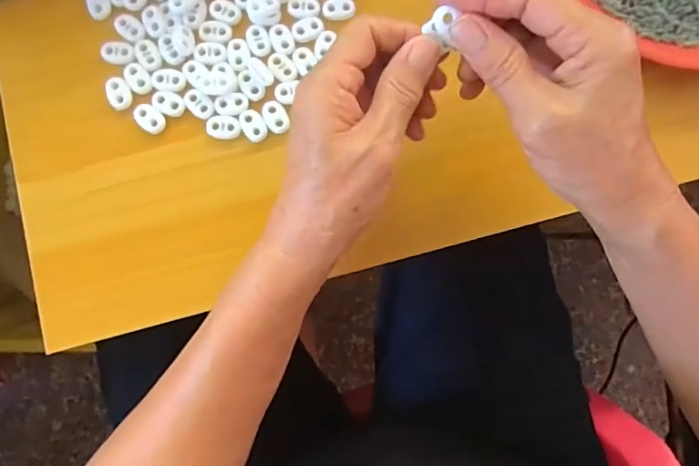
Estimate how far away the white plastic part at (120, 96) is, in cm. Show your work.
Opposite edges: (118, 76), (118, 111)
Real size ≈ 2.3 cm
Apparent size = 111 − 76 = 35 px
Focal length ≈ 510 px
Depth = focal length × real size / apparent size = 510 × 2.3 / 35 = 33.5 cm
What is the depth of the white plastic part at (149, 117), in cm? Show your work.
Opposite edges: (136, 106), (162, 132)
Real size ≈ 2.4 cm
Apparent size = √((162 − 136)² + (132 − 106)²) = 37 px
Depth = focal length × real size / apparent size = 510 × 2.4 / 37 = 33.1 cm
